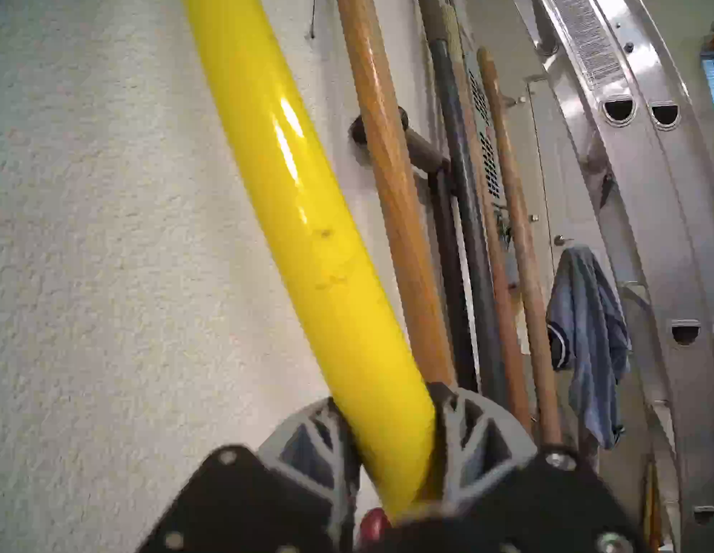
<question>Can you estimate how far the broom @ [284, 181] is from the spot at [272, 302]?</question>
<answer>~15.2 centimeters</answer>
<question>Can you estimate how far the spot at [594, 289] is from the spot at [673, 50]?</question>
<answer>~253.5 centimeters</answer>
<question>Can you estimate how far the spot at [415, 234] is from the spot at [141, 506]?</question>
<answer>~26.0 centimeters</answer>
